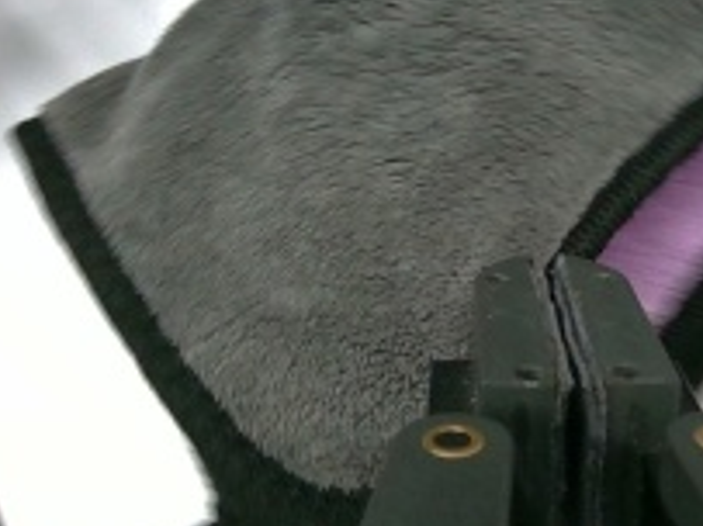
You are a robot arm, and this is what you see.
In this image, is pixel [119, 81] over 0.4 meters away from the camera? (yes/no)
no
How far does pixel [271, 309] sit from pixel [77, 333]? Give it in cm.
6.1 centimeters
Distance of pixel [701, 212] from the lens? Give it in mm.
137 millimeters
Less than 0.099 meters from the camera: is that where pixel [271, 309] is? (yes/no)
no
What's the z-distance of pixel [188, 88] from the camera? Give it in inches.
8.1 inches
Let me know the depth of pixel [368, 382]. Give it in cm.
14.1 centimeters
